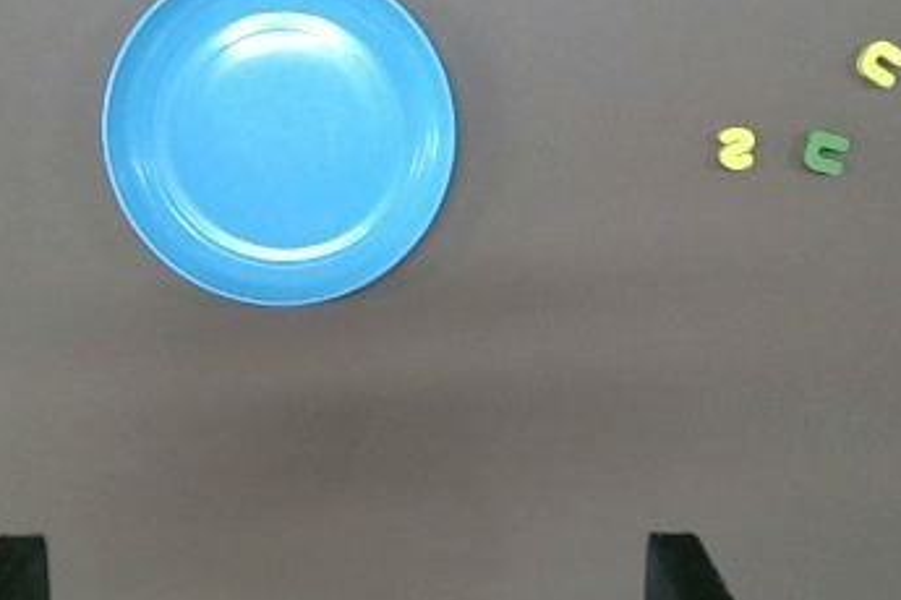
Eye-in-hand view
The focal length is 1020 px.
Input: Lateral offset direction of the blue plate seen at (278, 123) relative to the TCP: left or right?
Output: left
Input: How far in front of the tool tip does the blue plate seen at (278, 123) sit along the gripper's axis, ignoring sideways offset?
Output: 42.5 cm
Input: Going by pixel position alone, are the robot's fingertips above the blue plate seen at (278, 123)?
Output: no
